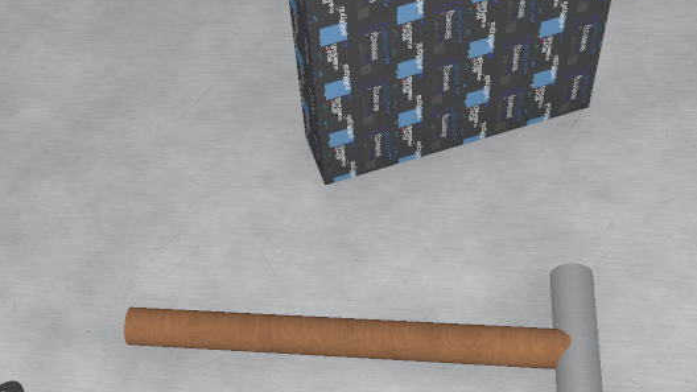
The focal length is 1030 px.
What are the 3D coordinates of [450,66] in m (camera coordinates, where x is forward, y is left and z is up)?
(0.699, -0.068, 0.087)

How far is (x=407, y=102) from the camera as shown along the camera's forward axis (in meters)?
0.713

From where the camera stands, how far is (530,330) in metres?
0.653

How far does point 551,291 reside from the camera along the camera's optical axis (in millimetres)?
682

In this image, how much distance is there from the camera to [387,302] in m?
0.696

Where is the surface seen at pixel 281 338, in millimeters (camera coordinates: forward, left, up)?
(658, 43, -91)

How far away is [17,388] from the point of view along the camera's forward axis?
665mm

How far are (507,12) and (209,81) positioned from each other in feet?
0.860

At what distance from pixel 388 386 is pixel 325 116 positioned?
7.17 inches

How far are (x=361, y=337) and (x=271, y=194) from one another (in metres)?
0.149

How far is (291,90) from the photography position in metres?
0.814

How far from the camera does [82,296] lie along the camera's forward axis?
0.709m

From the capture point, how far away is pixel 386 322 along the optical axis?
2.167 ft

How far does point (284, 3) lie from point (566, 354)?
1.296ft
